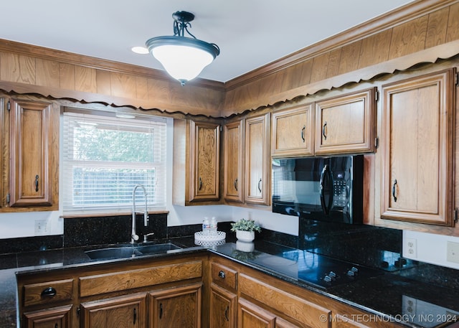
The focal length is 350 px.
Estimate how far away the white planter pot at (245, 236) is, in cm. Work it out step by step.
Opposite edges: (235, 235), (254, 237)
Physical size ≈ 17.6 cm
Size in pixels = √((254 - 235)² + (237 - 235)²) = 19 px
Depth = focal length × physical size / size in pixels = 350 × 17.6 / 19 = 324.2 cm
